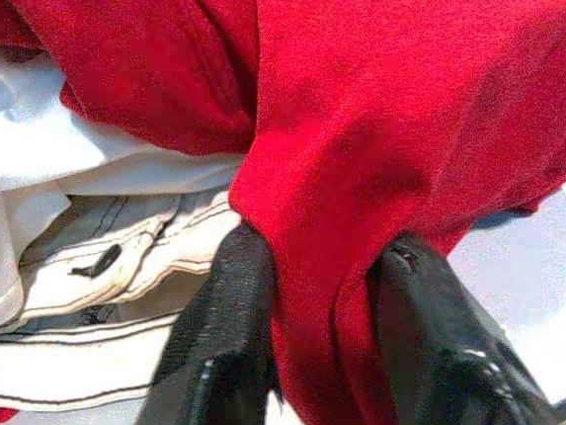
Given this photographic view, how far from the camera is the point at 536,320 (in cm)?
12.1

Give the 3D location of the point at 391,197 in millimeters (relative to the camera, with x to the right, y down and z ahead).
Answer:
(22, -3, 82)

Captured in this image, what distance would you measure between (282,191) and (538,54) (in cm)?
6.2

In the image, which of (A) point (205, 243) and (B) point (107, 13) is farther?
(A) point (205, 243)

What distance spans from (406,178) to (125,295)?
0.12 meters

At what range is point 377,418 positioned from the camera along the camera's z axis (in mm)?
93

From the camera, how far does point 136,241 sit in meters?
0.16

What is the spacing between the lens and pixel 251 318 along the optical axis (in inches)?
2.54

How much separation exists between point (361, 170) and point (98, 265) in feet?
0.38

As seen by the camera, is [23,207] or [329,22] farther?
[23,207]

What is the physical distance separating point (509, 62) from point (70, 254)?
164 millimetres

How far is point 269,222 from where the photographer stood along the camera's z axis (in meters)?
0.08

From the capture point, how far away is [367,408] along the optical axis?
0.09 m

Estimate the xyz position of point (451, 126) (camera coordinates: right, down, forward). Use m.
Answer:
(0.033, -0.017, 0.077)

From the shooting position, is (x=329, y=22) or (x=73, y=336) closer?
(x=329, y=22)

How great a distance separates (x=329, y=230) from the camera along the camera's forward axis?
0.278ft

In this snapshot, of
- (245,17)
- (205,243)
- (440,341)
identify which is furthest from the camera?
(205,243)

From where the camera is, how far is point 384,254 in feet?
0.28

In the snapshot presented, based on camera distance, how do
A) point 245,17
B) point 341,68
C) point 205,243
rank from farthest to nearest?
point 205,243, point 245,17, point 341,68

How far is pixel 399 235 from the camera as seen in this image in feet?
0.28

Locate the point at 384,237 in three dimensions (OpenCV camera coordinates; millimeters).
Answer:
(21, 5, 83)

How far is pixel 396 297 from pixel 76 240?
142 mm
